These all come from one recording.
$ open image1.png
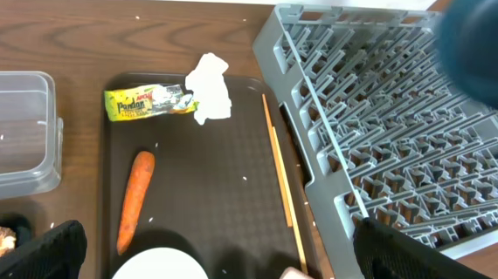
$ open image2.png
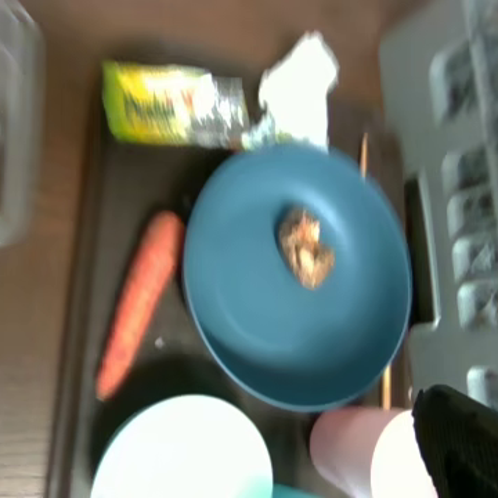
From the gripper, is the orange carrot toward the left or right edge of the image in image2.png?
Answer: left
